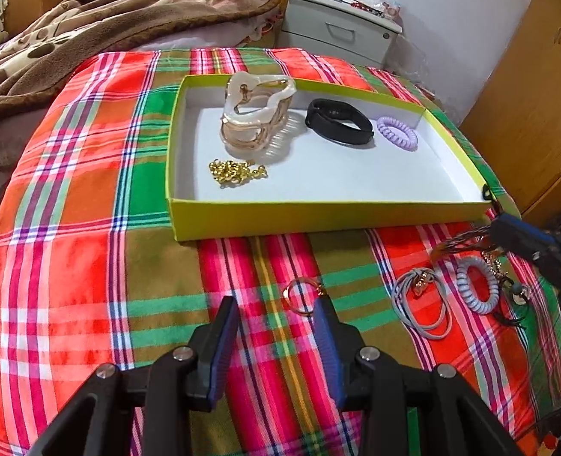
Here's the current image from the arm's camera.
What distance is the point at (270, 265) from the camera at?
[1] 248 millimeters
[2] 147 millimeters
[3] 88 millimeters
[2] 147 millimeters

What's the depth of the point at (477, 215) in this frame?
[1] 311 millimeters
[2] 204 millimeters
[2] 204 millimeters

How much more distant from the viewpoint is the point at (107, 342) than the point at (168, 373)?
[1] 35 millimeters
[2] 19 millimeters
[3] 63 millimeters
[1] 35 millimeters

